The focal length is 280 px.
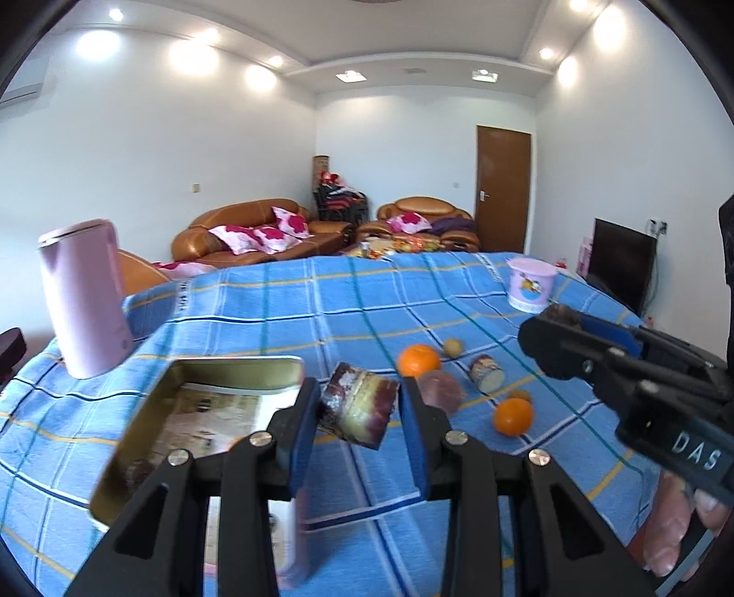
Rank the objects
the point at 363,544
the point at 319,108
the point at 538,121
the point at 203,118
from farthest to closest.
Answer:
the point at 319,108 → the point at 538,121 → the point at 203,118 → the point at 363,544

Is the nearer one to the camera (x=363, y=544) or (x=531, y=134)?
(x=363, y=544)

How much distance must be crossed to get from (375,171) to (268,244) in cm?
248.6

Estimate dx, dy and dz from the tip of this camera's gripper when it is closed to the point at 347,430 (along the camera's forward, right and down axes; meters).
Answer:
(-0.029, -0.004, 0.010)

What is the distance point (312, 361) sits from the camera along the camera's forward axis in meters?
0.327

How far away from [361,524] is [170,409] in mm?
218

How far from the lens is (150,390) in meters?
0.199

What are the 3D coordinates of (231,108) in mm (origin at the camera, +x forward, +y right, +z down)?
(2259, -1421, -2297)

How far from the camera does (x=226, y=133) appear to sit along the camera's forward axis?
7.659 ft

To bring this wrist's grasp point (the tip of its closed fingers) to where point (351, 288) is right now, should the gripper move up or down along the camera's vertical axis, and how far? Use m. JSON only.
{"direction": "up", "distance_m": 0.079}

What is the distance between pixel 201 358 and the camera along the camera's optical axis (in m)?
0.254

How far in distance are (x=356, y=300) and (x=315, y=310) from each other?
2.77 inches

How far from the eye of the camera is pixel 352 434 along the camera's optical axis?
10.0 centimetres

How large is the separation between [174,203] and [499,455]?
279.4 centimetres

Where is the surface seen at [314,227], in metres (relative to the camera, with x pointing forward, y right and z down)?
(3.372, -0.564, -1.093)

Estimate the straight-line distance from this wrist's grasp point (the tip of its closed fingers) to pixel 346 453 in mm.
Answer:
112

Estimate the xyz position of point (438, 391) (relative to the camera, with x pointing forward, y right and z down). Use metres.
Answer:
(0.224, 0.067, 0.064)

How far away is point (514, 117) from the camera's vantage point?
9.789ft

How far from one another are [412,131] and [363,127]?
0.784 m

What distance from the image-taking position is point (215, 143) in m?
2.242

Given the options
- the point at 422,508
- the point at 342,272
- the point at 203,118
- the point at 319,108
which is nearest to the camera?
the point at 422,508

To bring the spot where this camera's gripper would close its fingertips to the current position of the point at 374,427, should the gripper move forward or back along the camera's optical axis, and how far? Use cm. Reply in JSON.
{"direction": "back", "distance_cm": 3.2}

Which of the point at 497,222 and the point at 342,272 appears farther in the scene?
the point at 497,222

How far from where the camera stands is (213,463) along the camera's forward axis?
0.222ft

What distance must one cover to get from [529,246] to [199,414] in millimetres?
4631

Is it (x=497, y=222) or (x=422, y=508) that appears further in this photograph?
(x=497, y=222)

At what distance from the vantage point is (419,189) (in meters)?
3.890
